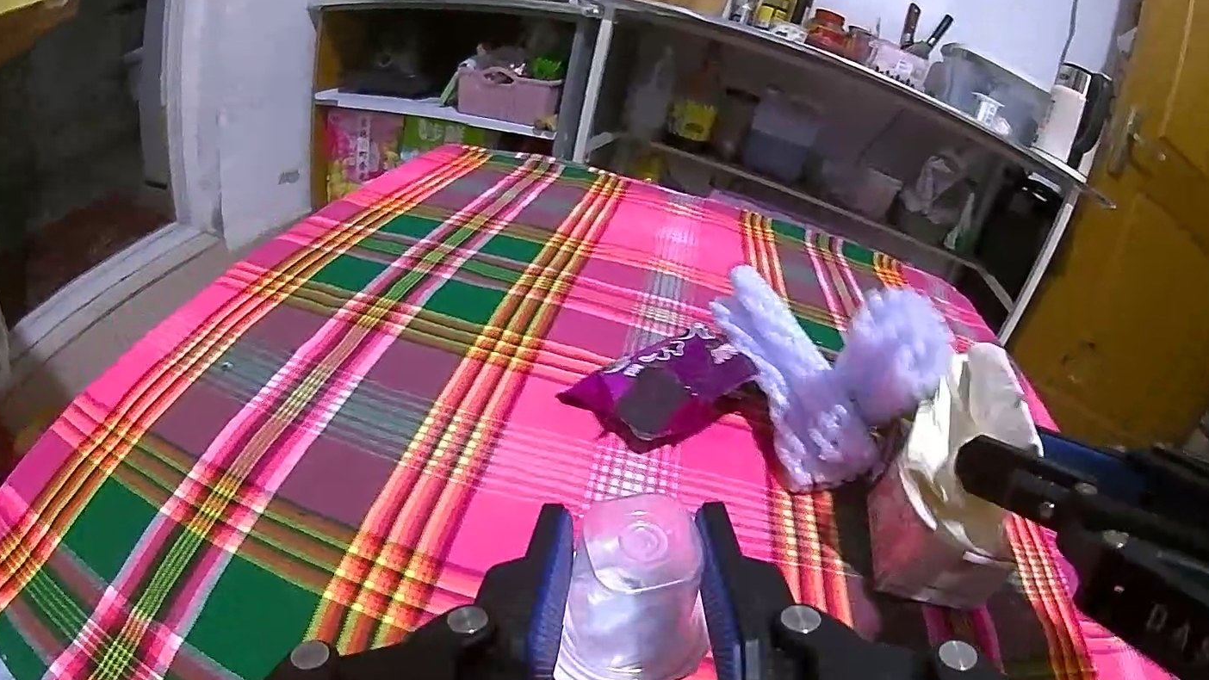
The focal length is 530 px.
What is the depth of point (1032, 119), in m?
0.858
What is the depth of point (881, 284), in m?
0.451
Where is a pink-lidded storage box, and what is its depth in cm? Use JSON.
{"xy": [496, 94], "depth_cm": 93.3}
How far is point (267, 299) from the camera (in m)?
0.232
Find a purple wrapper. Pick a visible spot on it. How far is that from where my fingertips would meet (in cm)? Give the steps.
Where the fingertips would meet: pixel (635, 517), depth: about 13.1 cm
Purple wrapper: pixel (659, 393), depth: about 19.9 cm
Forward = object depth - fingertip depth = 19.9 - 13.1 = 6.8 cm
Right of the fingertips: about 0.9 cm
Down from the fingertips: about -2.9 cm
Straight-line distance = sqrt(forward^2 + right^2 + down^2) = sqrt(6.8^2 + 0.9^2 + (-2.9)^2) = 7.4 cm
